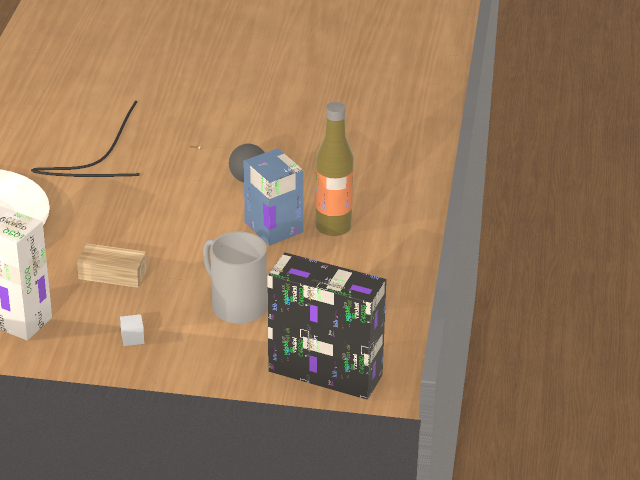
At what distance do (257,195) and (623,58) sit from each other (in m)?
2.439

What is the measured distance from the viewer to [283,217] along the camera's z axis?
2945 millimetres

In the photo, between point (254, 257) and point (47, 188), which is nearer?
point (254, 257)

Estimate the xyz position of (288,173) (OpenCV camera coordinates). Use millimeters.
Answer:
(-50, -106, 2906)

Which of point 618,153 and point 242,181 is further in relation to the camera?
point 618,153

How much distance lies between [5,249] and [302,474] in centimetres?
69.5

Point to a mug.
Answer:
(237,276)

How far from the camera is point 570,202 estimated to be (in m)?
4.576

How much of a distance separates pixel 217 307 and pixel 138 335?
134 millimetres

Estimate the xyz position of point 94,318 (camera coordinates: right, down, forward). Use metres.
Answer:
(-0.347, 0.121, 2.808)

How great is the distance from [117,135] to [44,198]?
0.787 feet

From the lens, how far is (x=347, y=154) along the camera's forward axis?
2.905 meters

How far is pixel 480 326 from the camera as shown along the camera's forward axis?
13.720 feet

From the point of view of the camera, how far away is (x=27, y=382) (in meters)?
2.198

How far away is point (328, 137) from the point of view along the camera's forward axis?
113.81 inches

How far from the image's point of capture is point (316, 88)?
3345 millimetres

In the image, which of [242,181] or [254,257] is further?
[242,181]

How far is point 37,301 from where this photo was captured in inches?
108.42
